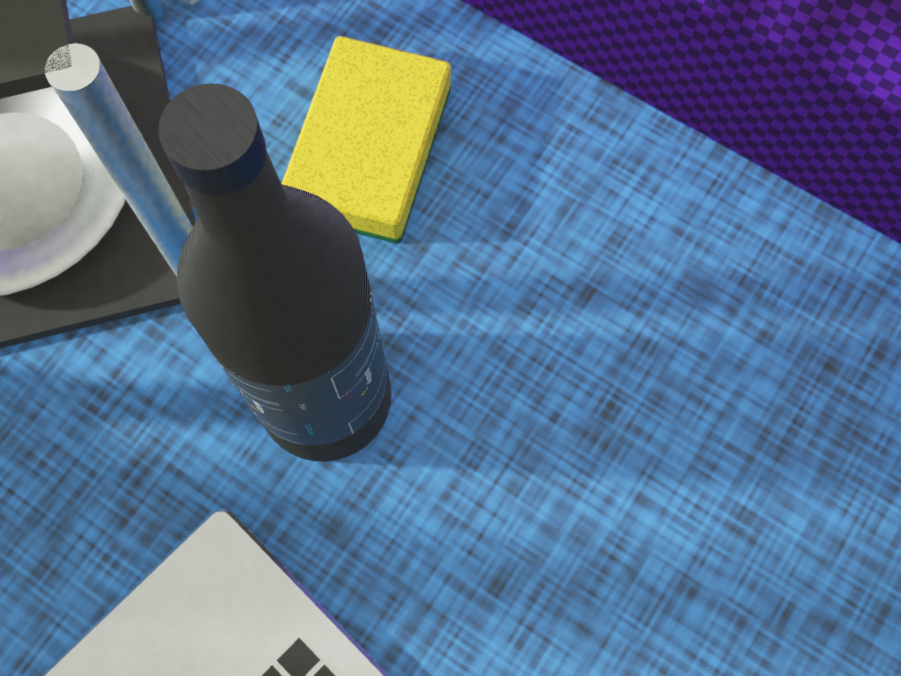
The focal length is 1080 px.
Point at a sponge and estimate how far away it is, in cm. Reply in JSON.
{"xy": [370, 134], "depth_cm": 63.5}
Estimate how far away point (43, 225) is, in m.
0.64
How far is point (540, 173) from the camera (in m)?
0.66
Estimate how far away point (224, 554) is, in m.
0.57
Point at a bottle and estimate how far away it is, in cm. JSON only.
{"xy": [274, 283], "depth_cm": 39.7}
